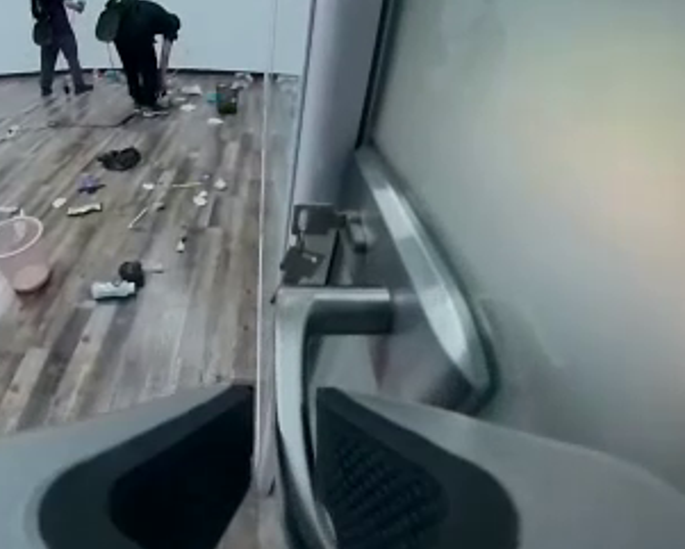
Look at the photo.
(1) Find the depth of the spot at (153, 265).
a: 5.2 m
b: 2.2 m
c: 3.4 m
d: 1.4 m
Solution: d: 1.4 m
(2) the spot at (60, 244) further from lens than the spot at (406, 39)
a: No
b: Yes
Solution: b: Yes
(3) How far is the spot at (23, 201) from me, looking through this camera?
a: 2.8 m
b: 5.2 m
c: 1.5 m
Solution: c: 1.5 m
(4) Could you estimate how far the spot at (12, 153) is from the camera?
a: 1.2 m
b: 1.8 m
Solution: b: 1.8 m
(5) What's the z-distance of the spot at (12, 206) from the camera?
a: 0.7 m
b: 2.8 m
c: 5.4 m
d: 1.4 m
Solution: d: 1.4 m
(6) Depth to the spot at (183, 240), please.
a: 0.5 m
b: 2.9 m
c: 0.9 m
d: 1.6 m
Solution: d: 1.6 m
(7) Give me the direct distance from the spot at (12, 153) to the spot at (12, 206).
a: 0.8 m
b: 0.5 m
Solution: a: 0.8 m
